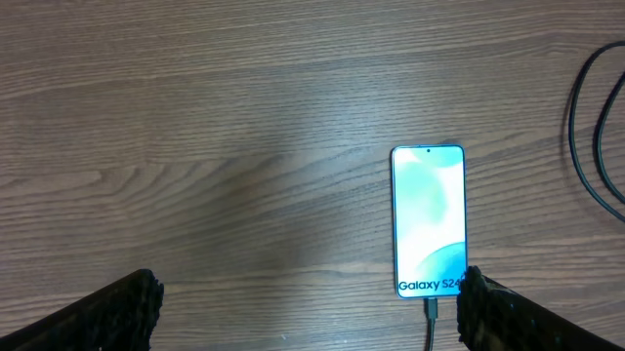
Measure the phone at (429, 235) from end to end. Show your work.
Actual size ≈ 15.7 cm
Edge pixels: (427, 145), (431, 296)
Size in pixels = √((431 - 427)² + (296 - 145)²) = 151 px
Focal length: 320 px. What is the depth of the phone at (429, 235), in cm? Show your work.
Depth = focal length × actual size / size in pixels = 320 × 15.7 / 151 = 33.3 cm
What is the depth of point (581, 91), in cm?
33.7
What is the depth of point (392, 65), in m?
0.330
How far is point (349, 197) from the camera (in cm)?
33.2
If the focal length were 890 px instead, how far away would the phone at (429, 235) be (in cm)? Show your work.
Depth = focal length × actual size / size in pixels = 890 × 15.7 / 151 = 92.5 cm
